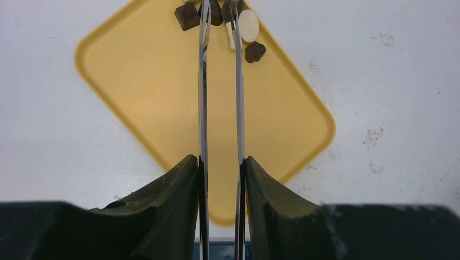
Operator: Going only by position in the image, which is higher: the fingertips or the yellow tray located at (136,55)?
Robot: the yellow tray located at (136,55)
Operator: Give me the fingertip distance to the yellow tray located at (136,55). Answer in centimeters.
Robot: 22.3
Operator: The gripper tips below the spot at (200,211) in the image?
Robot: no
